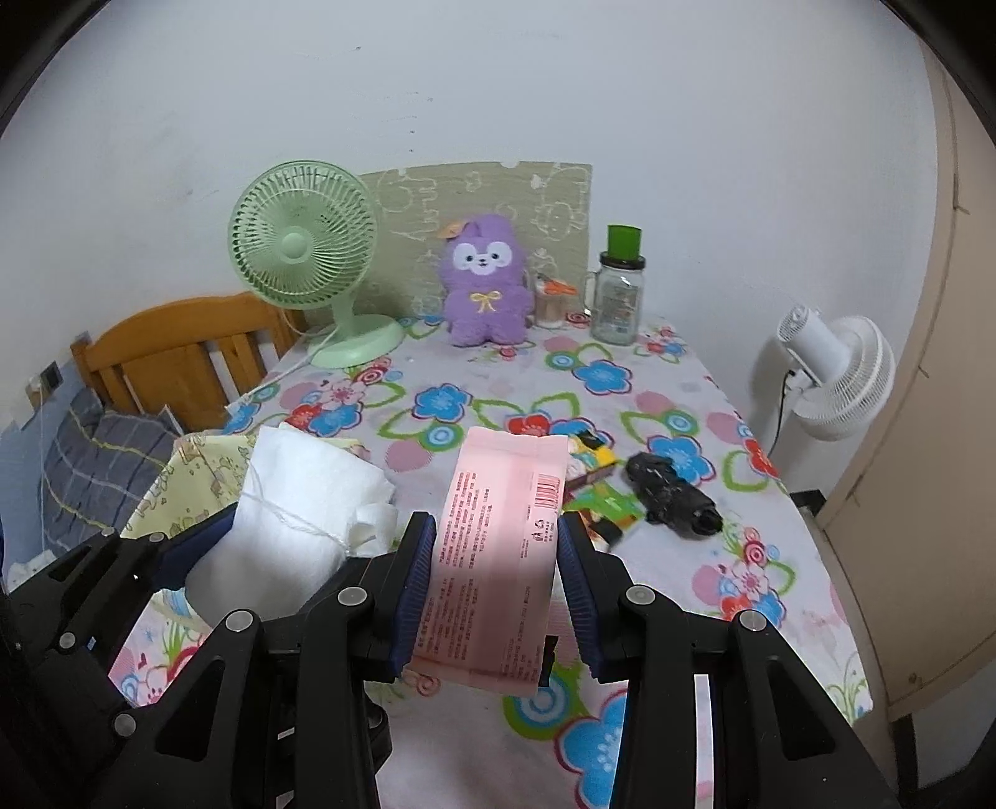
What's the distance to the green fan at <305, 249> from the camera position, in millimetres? 402
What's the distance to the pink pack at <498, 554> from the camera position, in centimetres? 11.2
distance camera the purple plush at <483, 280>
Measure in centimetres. 54.8
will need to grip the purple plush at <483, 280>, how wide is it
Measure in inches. 5.0
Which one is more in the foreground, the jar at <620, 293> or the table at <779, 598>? table
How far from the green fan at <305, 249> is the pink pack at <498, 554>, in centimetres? 45.6
